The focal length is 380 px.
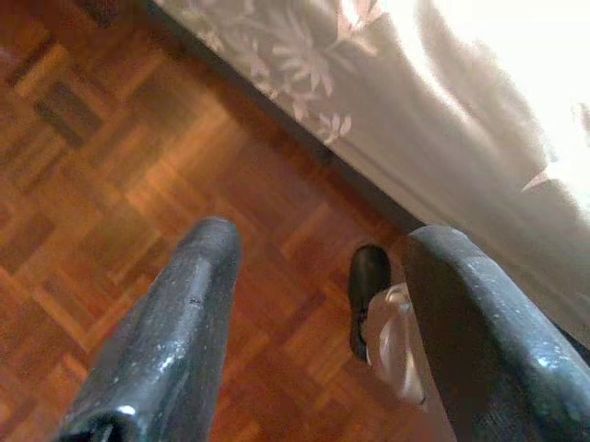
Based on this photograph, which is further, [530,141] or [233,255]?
[530,141]

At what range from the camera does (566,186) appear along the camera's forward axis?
10.41 inches

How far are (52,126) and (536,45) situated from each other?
80.5 centimetres

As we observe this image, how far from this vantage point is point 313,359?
689 mm

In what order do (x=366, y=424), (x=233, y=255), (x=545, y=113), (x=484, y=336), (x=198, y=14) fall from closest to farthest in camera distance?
(x=484, y=336), (x=233, y=255), (x=545, y=113), (x=198, y=14), (x=366, y=424)

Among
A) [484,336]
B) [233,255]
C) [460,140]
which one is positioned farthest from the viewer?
[460,140]

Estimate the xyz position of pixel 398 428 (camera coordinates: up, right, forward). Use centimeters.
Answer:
(-38.6, 18.9, 68.1)

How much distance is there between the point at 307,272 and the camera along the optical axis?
0.699m

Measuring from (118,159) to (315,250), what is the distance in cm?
41.8

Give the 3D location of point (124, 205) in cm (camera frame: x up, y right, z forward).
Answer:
(2.6, -32.8, 71.4)

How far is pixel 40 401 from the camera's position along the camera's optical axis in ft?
2.293

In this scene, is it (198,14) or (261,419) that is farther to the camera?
(261,419)

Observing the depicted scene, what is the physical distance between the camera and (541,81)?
0.820 feet

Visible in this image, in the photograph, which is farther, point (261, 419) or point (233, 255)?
point (261, 419)

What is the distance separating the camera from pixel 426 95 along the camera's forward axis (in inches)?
11.30

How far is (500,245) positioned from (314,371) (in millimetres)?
443

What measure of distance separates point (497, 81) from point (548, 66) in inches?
1.24

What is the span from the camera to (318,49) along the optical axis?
0.333m

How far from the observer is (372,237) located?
696 millimetres

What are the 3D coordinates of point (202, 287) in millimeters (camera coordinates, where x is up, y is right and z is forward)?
(-12, -17, 67)

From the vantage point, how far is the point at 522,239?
0.331 m

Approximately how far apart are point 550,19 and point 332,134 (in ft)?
0.808

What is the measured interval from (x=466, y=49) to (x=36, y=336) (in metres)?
0.831
